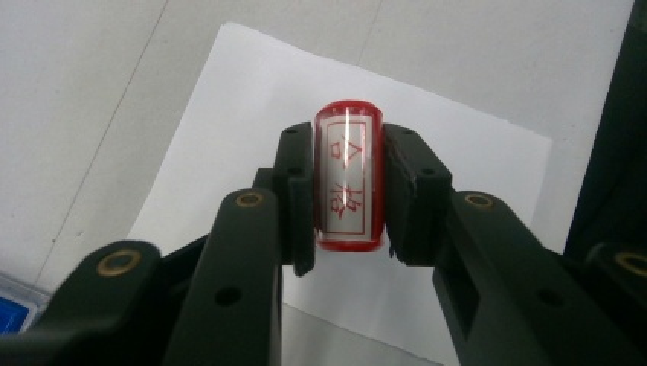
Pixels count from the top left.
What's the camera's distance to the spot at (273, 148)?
141 mm

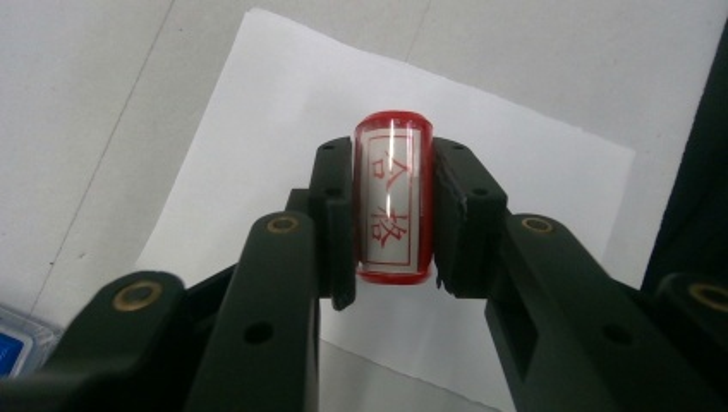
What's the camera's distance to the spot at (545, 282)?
63 mm

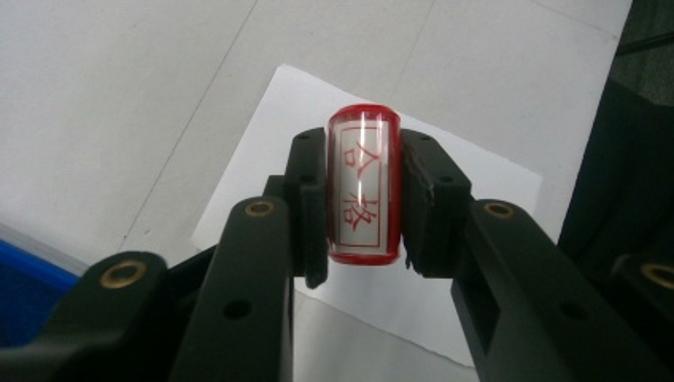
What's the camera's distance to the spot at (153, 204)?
172 mm

